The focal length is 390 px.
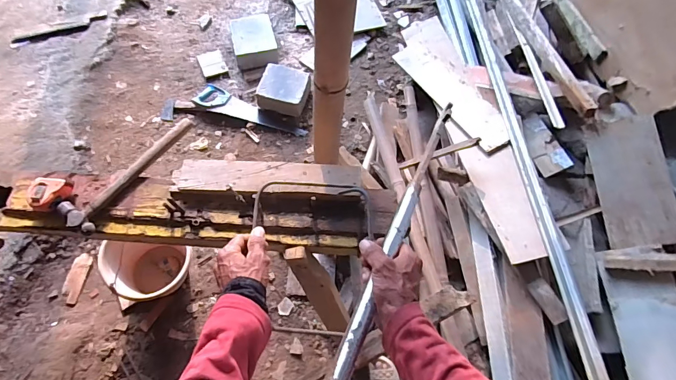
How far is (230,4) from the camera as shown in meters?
2.285

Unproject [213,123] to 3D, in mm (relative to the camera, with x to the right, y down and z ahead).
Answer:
(-603, -320, 1848)

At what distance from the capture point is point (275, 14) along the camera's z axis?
90.49 inches

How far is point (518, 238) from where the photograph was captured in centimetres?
132.2

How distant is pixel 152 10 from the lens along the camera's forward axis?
2264 millimetres

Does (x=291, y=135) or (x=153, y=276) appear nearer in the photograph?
(x=153, y=276)

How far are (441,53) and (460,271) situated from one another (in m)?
1.026

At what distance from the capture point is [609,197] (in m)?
1.398

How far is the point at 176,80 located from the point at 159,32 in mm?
380

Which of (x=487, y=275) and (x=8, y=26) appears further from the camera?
(x=8, y=26)

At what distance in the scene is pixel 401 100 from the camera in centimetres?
189.7

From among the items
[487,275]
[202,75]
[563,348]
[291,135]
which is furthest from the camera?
[202,75]

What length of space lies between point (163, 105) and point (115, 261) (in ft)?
3.065

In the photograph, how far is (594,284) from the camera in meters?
1.342

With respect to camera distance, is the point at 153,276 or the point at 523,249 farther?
the point at 153,276

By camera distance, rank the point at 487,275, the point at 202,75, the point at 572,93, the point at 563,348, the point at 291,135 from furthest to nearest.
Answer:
1. the point at 202,75
2. the point at 291,135
3. the point at 572,93
4. the point at 487,275
5. the point at 563,348

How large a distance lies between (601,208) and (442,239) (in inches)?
21.74

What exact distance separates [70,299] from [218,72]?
1.264 m

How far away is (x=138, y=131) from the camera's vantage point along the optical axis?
183.4 centimetres

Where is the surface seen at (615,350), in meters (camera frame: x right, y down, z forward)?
(0.863, 0.501, 1.262)

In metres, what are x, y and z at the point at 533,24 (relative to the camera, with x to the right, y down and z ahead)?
(0.904, -0.770, 1.858)

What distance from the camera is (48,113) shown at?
67.79 inches

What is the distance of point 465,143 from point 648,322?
0.764 metres
